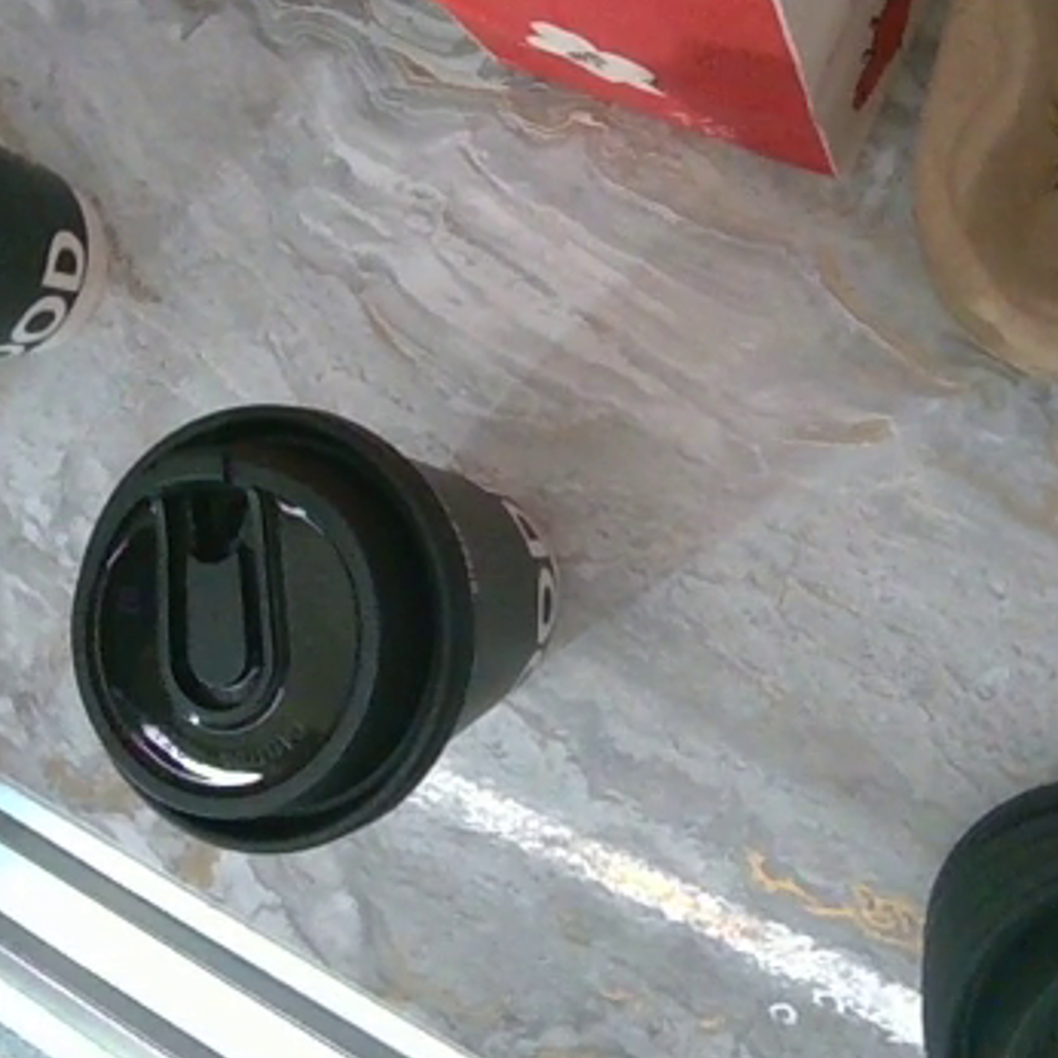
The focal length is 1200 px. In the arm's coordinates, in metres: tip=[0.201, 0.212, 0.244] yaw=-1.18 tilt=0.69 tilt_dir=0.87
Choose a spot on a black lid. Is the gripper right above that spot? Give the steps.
Black lid: pixel (258, 591)
Where the gripper would land: (849, 636)
Gap right in the picture ≈ -0.095 m
Gap up in the picture ≈ 0.016 m
Picture right, in the arm's axes = (cos(yaw), sin(yaw)) = (cos(-1.18), sin(-1.18)) = (0.381, -0.925)
Picture up, in the arm's axes = (-sin(yaw), cos(yaw)) = (0.925, 0.381)
Move = gap right * picture right + gap up * picture up = -0.095 * (0.381, -0.925) + 0.016 * (0.925, 0.381) = (-0.021, 0.094) m
Target = tip + move = (0.201, 0.212) + (-0.021, 0.094) = (0.180, 0.306) m
Distance to move = sqrt((-0.021)^2 + 0.094^2) = 0.096 m
Lined up (within 0.02 m)? 0.096 >= 0.02, so no
